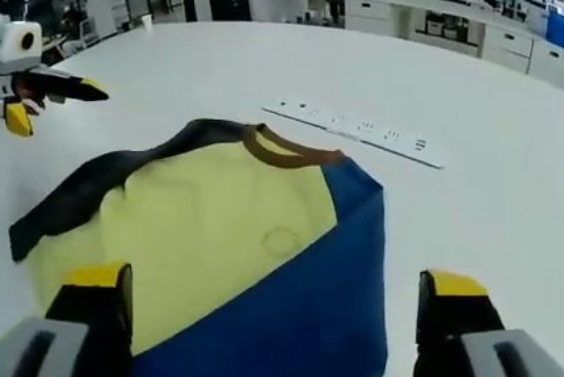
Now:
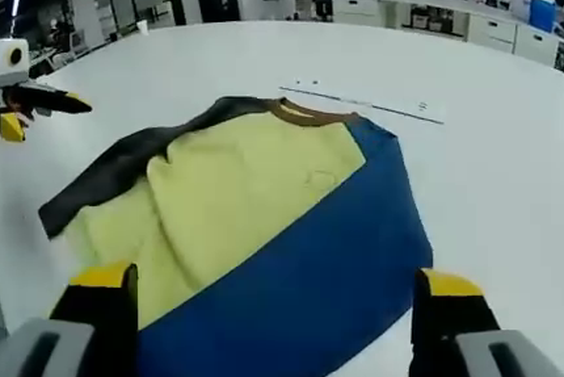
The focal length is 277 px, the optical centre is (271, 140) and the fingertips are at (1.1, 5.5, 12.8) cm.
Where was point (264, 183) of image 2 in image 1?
[220, 233]
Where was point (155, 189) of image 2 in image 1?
[105, 229]
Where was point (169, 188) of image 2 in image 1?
[121, 229]
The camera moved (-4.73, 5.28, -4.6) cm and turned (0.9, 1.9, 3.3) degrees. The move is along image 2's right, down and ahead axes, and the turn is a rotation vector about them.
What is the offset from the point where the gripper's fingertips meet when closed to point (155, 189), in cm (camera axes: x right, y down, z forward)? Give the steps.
Match in image 1: (105, 229)
Lens distortion: too large to triangulate
Depth ~ 27.5 cm
Right of the camera ~ -12.4 cm
Down from the camera ~ 5.3 cm
From the fingertips = (right, down, depth) - fingertips = (-12.4, 5.3, 27.5) - (1.1, 5.5, 12.8) = (-13.5, -0.2, 14.7) cm
Between the fingers? no
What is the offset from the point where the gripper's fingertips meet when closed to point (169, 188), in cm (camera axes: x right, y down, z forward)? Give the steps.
Match in image 1: (121, 229)
Lens distortion: too large to triangulate
Depth ~ 28.0 cm
Right of the camera ~ -10.8 cm
Down from the camera ~ 5.2 cm
From the fingertips = (right, down, depth) - fingertips = (-10.8, 5.2, 28.0) - (1.1, 5.5, 12.8) = (-11.9, -0.3, 15.2) cm
Between the fingers? no
